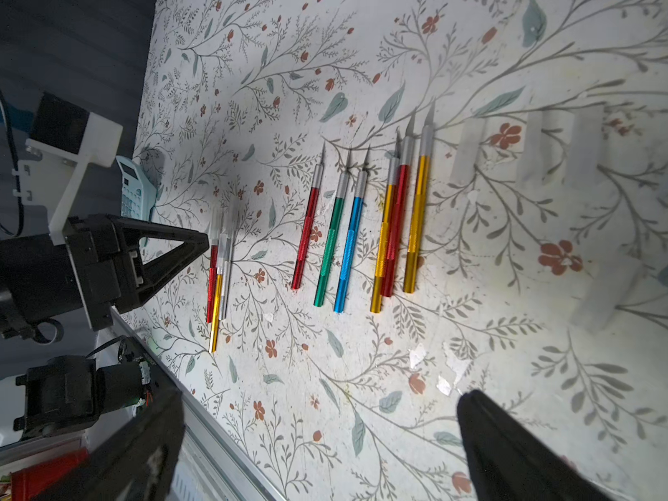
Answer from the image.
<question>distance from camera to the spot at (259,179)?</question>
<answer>From the lens, the spot at (259,179) is about 12.8 inches away.</answer>
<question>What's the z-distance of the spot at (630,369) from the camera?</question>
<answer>From the look of it, the spot at (630,369) is 5.6 inches from the camera.</answer>
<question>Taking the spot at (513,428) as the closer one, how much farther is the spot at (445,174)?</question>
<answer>Taking the spot at (513,428) as the reference, the spot at (445,174) is farther away by 4.9 inches.</answer>
